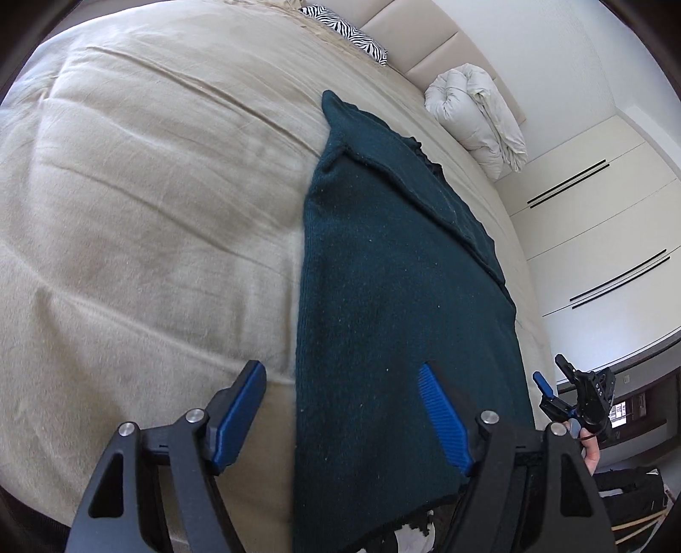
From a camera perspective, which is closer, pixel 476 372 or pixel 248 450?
pixel 248 450

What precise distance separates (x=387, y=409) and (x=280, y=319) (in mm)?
91

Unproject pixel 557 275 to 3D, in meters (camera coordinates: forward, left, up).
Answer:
(1.431, -1.581, 0.148)

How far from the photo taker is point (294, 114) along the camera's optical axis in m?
0.22

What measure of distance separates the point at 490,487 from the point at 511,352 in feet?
1.37

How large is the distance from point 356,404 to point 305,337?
0.05 metres

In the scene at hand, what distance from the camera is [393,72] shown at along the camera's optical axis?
3.593ft

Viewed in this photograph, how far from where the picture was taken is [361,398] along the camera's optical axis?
14.8 cm

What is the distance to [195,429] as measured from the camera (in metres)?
0.06

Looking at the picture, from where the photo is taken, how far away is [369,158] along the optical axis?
0.833 ft

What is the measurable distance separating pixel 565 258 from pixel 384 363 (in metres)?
2.06

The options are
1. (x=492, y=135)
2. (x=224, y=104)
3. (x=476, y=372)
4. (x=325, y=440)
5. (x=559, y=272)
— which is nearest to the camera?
(x=325, y=440)

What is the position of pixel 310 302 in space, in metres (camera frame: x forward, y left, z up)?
(0.147, 0.017, -0.004)

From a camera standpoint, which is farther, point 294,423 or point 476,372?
point 476,372

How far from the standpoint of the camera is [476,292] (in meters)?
0.34

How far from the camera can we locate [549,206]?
1580 mm

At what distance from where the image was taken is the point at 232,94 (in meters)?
0.17

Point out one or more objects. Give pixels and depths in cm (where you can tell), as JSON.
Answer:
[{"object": "beige bed", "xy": [149, 212], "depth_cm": 10.1}, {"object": "dark teal knit sweater", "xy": [395, 272], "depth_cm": 21.5}, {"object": "rolled white duvet", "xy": [476, 119], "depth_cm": 98.8}, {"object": "zebra-print pillow", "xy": [347, 31]}, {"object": "white wardrobe", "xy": [604, 212]}]
